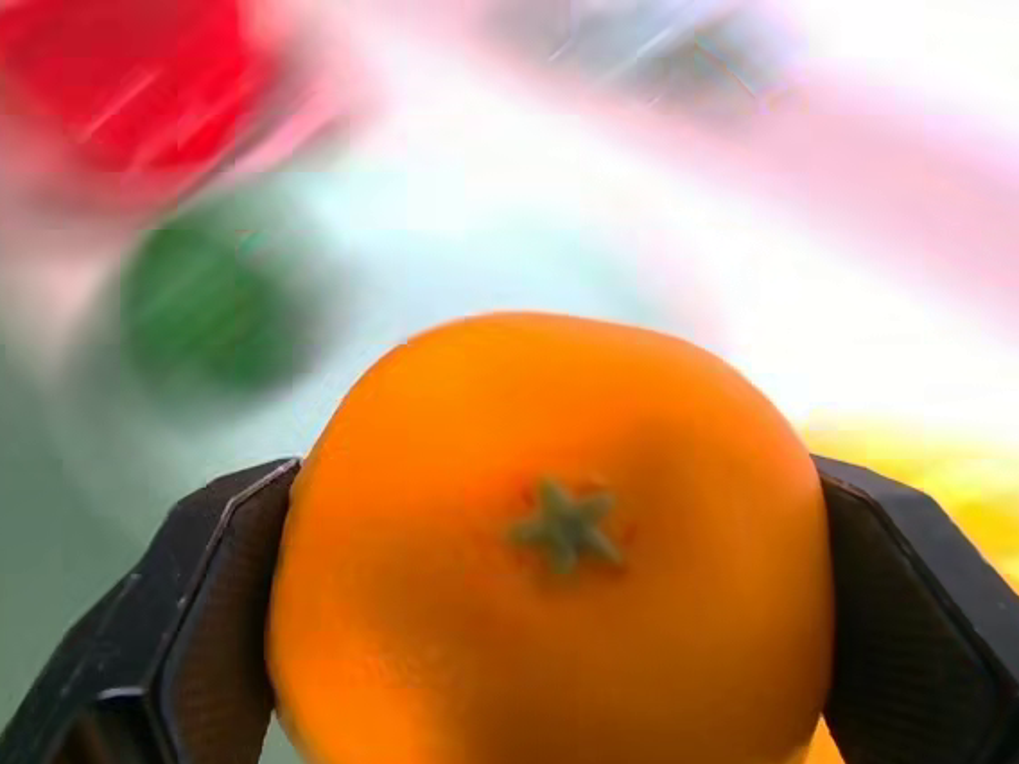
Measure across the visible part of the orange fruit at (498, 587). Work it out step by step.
Actual span ~ 6.2 cm
Edges: (275, 587), (831, 587)
Span in pixels = 831 - 275 = 556 px
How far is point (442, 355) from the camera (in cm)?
8.6
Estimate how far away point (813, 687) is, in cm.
7.4
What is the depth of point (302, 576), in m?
0.077
